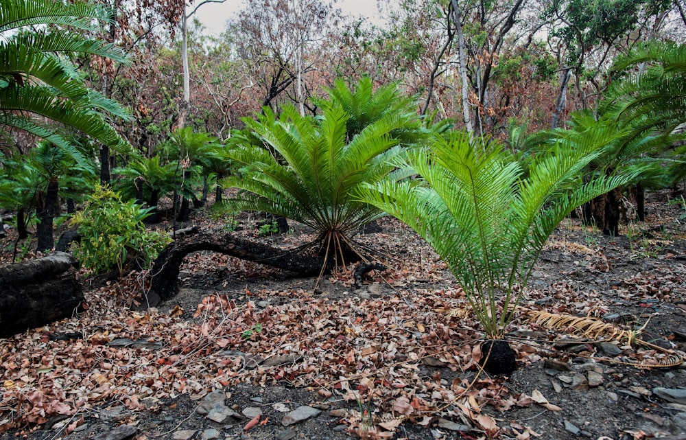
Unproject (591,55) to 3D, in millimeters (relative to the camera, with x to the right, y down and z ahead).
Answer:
(9856, -6498, 15797)

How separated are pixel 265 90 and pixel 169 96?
3.90 m

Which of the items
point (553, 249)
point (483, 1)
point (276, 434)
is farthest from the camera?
point (483, 1)

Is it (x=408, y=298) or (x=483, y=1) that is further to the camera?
(x=483, y=1)

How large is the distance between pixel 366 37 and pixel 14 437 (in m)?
14.8

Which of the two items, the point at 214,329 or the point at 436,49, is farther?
the point at 436,49

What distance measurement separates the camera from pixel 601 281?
14.2ft

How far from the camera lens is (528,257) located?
9.03 feet

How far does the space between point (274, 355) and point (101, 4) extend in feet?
18.5

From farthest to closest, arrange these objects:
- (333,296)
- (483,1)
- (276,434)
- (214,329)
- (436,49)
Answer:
(436,49) > (483,1) > (333,296) > (214,329) > (276,434)

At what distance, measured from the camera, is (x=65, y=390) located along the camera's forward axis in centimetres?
274

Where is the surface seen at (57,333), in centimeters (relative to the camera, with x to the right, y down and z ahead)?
(-259, 104, 362)

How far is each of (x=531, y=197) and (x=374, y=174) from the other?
8.32ft

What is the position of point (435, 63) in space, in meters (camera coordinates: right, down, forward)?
(2.48, -4.18, 10.65)

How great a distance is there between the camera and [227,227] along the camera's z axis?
8367 mm

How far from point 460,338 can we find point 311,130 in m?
2.90

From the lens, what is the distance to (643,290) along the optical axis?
12.3ft

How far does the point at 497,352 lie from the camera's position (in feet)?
8.41

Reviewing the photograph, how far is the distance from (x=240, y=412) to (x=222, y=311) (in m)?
1.68

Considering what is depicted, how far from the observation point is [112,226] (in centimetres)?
450

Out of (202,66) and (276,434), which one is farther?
(202,66)

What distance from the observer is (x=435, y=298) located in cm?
394

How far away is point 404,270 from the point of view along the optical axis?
5.11 m
